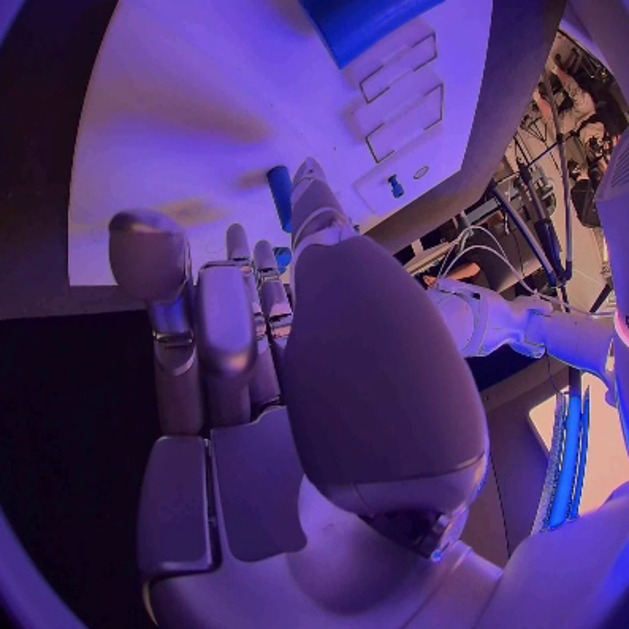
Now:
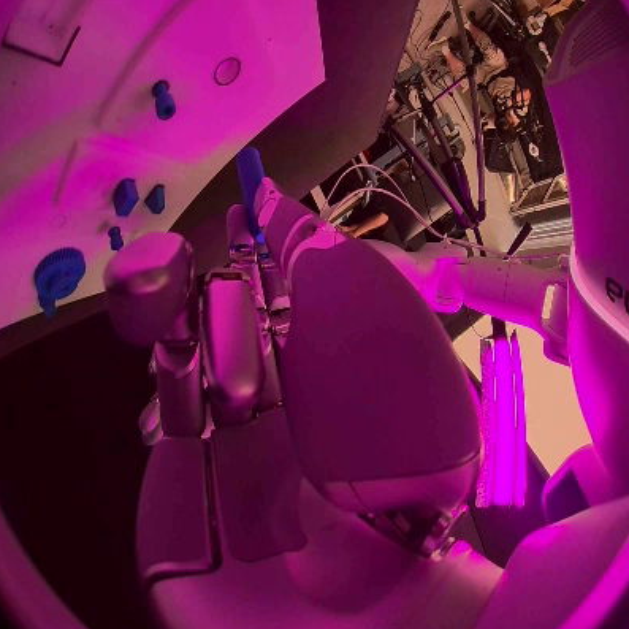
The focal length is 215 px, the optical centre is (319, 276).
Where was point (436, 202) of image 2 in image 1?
[528, 257]
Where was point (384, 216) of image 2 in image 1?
[475, 266]
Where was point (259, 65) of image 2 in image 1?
[433, 167]
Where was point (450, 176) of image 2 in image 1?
[542, 235]
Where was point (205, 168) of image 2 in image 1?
[380, 219]
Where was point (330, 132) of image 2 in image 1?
[451, 198]
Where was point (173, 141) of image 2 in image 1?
[379, 203]
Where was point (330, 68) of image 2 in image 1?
[464, 163]
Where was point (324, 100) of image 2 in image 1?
[455, 180]
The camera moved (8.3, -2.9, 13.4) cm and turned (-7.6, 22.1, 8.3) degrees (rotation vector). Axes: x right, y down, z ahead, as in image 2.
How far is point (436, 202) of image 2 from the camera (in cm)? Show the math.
Same point in image 1: (528, 257)
Lens distortion: too large to triangulate
Depth ≈ 128.6 cm
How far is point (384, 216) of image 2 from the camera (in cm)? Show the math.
Same point in image 1: (475, 266)
Lens distortion: too large to triangulate
Depth ≈ 163.2 cm
